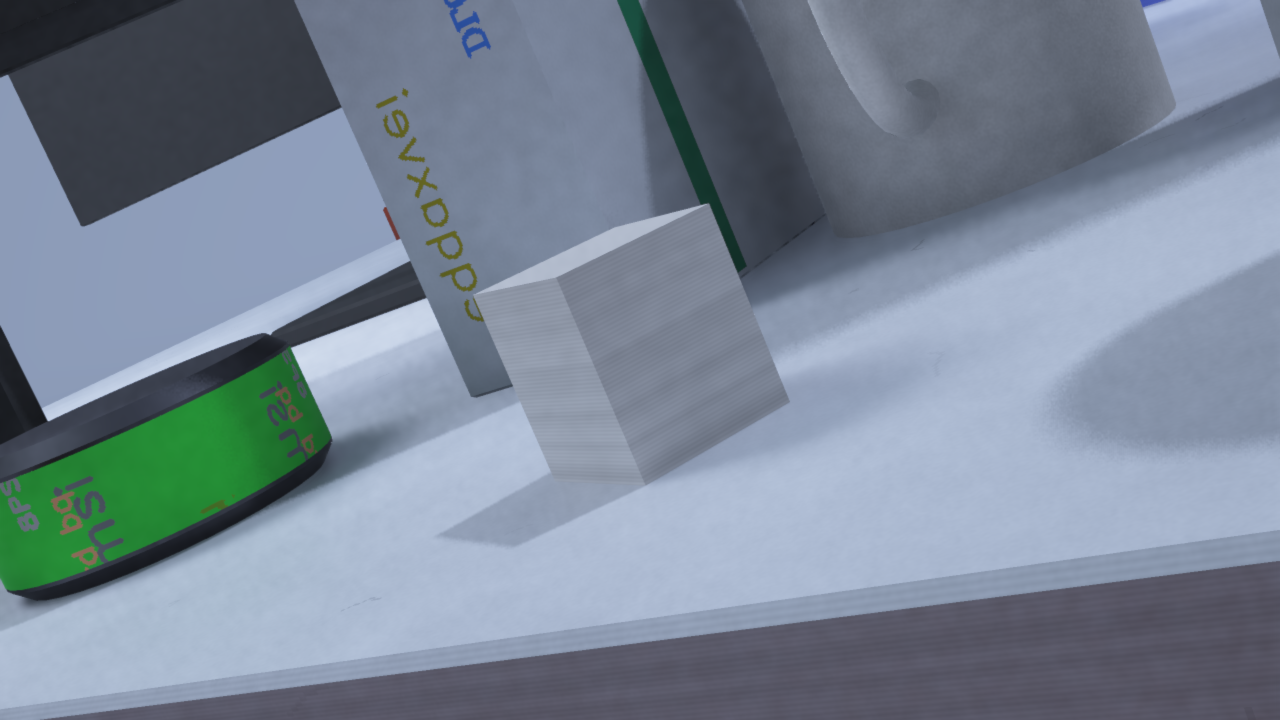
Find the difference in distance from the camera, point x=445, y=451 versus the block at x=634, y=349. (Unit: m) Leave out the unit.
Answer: 0.098
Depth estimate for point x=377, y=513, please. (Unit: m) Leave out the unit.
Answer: 0.305
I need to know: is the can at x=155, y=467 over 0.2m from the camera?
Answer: yes
